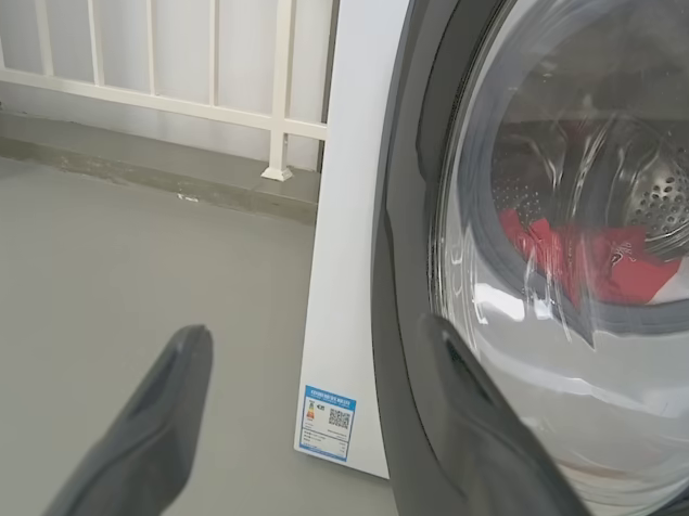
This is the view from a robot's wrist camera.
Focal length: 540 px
Prompt: How far should the jaws open to grab the blue label? Use cm. Round it. Just the number.
Response: 6

Prompt: checking depth order, the blue label or the white railing nearer the camera?
Response: blue label

